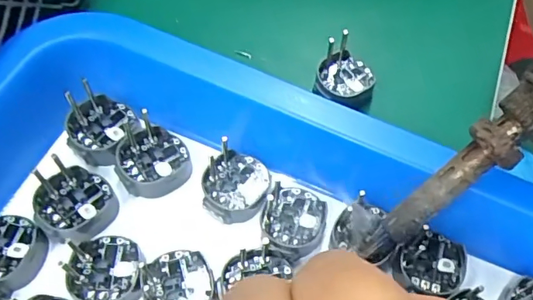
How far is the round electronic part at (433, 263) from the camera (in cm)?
20.1
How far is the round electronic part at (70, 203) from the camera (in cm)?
19.7
